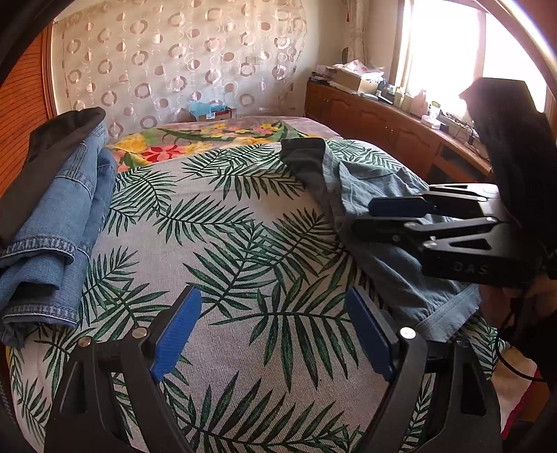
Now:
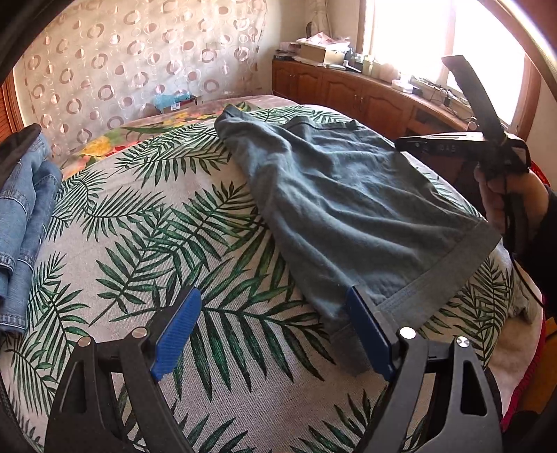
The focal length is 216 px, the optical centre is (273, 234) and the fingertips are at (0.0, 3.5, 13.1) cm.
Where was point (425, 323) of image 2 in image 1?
[456, 332]
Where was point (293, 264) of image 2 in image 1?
[379, 283]
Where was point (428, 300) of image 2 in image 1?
[460, 313]
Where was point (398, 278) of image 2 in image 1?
[442, 296]
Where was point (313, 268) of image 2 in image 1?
[394, 285]
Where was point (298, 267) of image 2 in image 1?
[383, 285]
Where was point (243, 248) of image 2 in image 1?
[334, 268]
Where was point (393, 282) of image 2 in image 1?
[440, 298]
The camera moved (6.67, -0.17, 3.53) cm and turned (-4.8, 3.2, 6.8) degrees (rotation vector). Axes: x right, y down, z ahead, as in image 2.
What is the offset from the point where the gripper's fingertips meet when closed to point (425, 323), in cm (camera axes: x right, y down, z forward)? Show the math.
Same point in image 1: (456, 332)
Lens distortion: too large to triangulate
Depth by eye ≈ 11.4 cm
Right of the camera ≈ 10.7 cm
Down from the camera ≈ 6.2 cm
From the fingertips = (right, down, depth) - fingertips = (10.7, 6.2, 11.4) - (0.0, 3.5, 13.1) = (10.7, 2.7, -1.7) cm
Between the fingers? no
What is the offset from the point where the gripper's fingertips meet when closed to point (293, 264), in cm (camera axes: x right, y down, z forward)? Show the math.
Same point in image 1: (379, 283)
Lens distortion: too large to triangulate
Depth by eye ≈ 13.4 cm
Right of the camera = (x - centre x) × depth / focal length = (293 - 273) × 13.4 / 216 = 1.2 cm
Down from the camera = (y - centre y) × depth / focal length = (264 - 234) × 13.4 / 216 = 1.9 cm
From the fingertips = (right, down, depth) - fingertips = (1.2, 1.9, 13.4) - (0.0, 3.5, 13.1) = (1.2, -1.6, 0.3) cm
Between the fingers? maybe
